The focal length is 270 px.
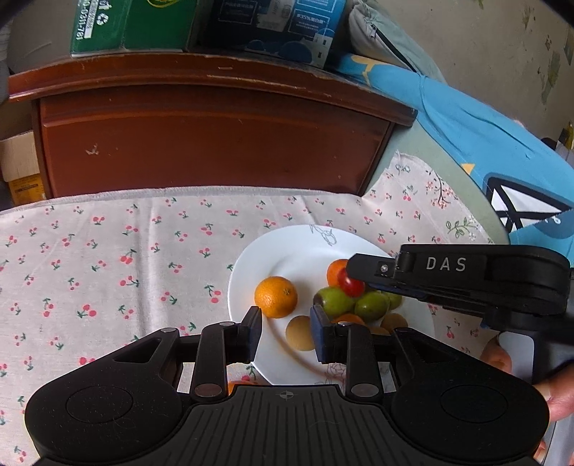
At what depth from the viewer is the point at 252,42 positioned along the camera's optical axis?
37.4 cm

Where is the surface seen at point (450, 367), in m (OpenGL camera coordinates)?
(0.048, -0.036, -0.063)

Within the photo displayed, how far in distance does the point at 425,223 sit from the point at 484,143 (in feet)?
0.443

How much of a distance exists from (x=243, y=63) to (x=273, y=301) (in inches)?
8.16

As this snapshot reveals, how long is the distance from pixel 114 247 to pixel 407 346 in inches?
9.80

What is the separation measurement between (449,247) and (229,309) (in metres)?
0.156

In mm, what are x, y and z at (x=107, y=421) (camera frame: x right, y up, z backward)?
(-41, -40, -41)

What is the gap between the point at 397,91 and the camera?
0.336 m

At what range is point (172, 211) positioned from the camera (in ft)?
0.893

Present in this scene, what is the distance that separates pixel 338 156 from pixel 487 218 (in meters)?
0.210

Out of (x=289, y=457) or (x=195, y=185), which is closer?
(x=289, y=457)

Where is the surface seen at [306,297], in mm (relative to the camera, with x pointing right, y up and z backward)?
(17, -45, -237)

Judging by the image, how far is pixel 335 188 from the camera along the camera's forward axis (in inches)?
15.14

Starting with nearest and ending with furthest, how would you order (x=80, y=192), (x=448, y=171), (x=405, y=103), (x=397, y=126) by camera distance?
1. (x=80, y=192)
2. (x=448, y=171)
3. (x=405, y=103)
4. (x=397, y=126)

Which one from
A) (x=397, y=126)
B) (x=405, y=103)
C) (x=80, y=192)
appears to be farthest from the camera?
(x=397, y=126)

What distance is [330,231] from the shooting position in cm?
30.1

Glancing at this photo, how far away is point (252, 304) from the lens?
0.688 feet

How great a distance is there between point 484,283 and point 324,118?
0.269 metres

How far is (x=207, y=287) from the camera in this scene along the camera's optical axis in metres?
0.220

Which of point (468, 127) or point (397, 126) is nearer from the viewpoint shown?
point (468, 127)

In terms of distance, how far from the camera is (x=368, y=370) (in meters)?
0.069

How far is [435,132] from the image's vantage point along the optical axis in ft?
0.962

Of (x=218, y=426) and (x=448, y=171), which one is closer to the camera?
(x=218, y=426)
